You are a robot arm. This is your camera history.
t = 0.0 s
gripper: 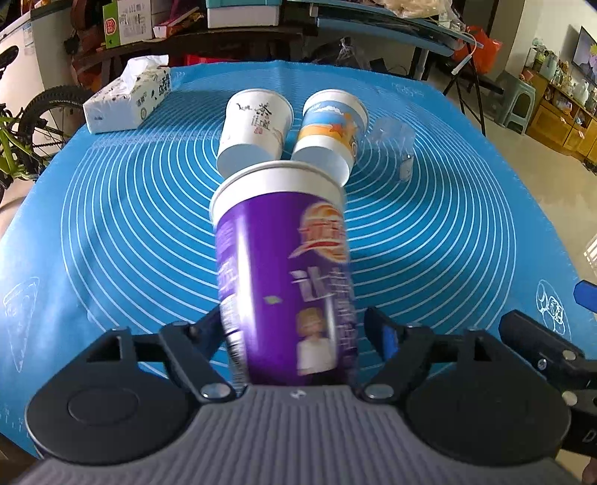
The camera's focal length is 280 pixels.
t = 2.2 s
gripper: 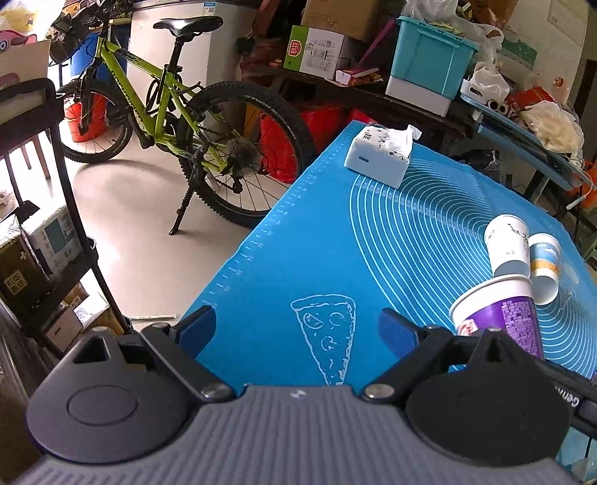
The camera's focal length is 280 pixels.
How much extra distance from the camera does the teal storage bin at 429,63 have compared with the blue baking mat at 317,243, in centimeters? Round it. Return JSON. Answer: {"result_cm": 53}
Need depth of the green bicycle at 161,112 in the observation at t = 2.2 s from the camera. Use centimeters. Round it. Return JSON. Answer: {"result_cm": 74}
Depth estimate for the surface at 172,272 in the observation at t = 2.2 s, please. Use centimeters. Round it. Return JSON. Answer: {"result_cm": 75}
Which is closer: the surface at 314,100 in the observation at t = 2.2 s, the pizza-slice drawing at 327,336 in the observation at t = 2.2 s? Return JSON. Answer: {"result": "pizza-slice drawing at 327,336 in the observation at t = 2.2 s"}
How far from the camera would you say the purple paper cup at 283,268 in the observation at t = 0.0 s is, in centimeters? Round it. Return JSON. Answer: {"result_cm": 11}
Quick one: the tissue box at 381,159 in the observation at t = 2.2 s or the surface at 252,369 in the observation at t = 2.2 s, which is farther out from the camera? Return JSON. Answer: {"result": "tissue box at 381,159 in the observation at t = 2.2 s"}
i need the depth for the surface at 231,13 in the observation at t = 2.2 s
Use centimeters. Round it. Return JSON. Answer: {"result_cm": 88}
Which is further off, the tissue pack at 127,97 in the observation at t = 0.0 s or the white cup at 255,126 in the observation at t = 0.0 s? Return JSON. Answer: {"result": "tissue pack"}
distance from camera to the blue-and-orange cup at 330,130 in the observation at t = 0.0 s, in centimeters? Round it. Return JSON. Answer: {"result_cm": 21}
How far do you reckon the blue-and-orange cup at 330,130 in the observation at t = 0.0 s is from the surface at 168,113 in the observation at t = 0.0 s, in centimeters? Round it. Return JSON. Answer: {"result_cm": 25}
